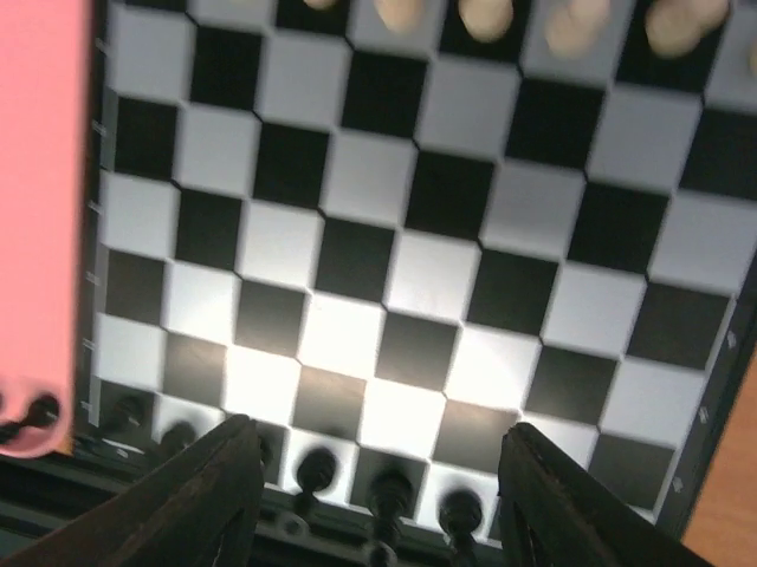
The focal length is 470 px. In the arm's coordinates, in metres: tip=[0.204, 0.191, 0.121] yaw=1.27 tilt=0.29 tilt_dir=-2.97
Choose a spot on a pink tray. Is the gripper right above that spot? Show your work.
Pink tray: pixel (43, 32)
Going straight down, the gripper lands at: (417, 322)
Gap right in the image ≈ -0.166 m
Gap up in the image ≈ 0.119 m
Image right, in the arm's axes = (cos(yaw), sin(yaw)) = (cos(1.27), sin(1.27)) = (0.296, 0.955)
Image up, in the arm's axes = (-sin(yaw), cos(yaw)) = (-0.955, 0.296)
Move = gap right × image right + gap up × image up = -0.166 × (0.296, 0.955) + 0.119 × (-0.955, 0.296) = (-0.163, -0.123) m
Goal = tip + move = (0.204, 0.191) + (-0.163, -0.123) = (0.041, 0.068) m
Distance to move = √((-0.163)² + (-0.123)²) = 0.204 m
Lined up (within 0.02 m)? 0.204 ≥ 0.02, so no
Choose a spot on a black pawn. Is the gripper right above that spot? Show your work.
Black pawn: pixel (461, 504)
Going straight down, the gripper lands at: (417, 322)
Gap right in the image ≈ 0.021 m
Gap up in the image ≈ -0.079 m
Image right, in the arm's axes = (cos(yaw), sin(yaw)) = (cos(1.27), sin(1.27)) = (0.296, 0.955)
Image up, in the arm's axes = (-sin(yaw), cos(yaw)) = (-0.955, 0.296)
Move = gap right × image right + gap up × image up = 0.021 × (0.296, 0.955) + (-0.079) × (-0.955, 0.296) = (0.082, -0.003) m
Goal = tip + move = (0.204, 0.191) + (0.082, -0.003) = (0.286, 0.188) m
Distance to move = √(0.082² + (-0.003)²) = 0.082 m
Lined up (within 0.02 m)? 0.082 ≥ 0.02, so no
